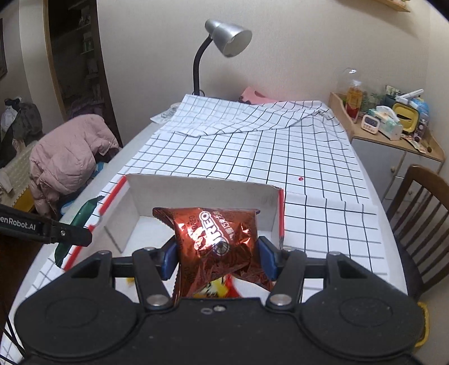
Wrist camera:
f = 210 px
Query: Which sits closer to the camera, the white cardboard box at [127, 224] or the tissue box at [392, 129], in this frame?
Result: the white cardboard box
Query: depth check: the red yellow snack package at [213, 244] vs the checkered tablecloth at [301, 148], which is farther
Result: the checkered tablecloth
